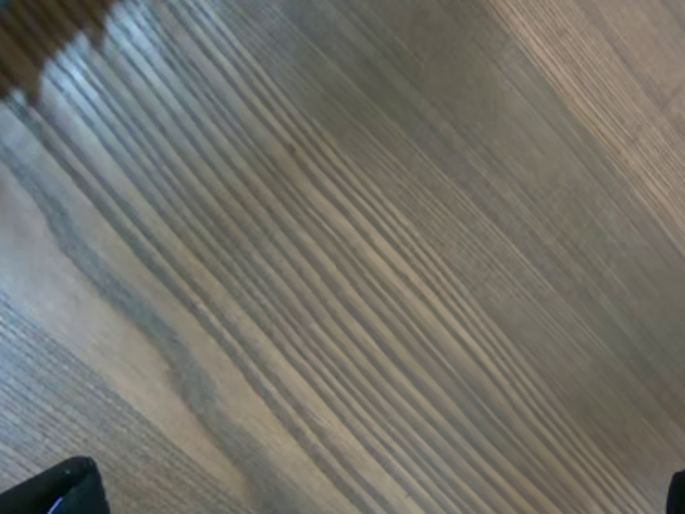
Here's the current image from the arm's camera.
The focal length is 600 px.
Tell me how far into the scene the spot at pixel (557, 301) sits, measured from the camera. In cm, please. 32.0 centimetres
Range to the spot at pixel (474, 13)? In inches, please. 12.6 inches
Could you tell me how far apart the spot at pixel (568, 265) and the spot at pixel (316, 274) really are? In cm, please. 14.2 centimetres
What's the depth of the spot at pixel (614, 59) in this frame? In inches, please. 13.5 inches
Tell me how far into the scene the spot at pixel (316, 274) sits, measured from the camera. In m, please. 0.289 metres
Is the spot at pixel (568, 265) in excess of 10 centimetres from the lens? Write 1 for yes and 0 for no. 1
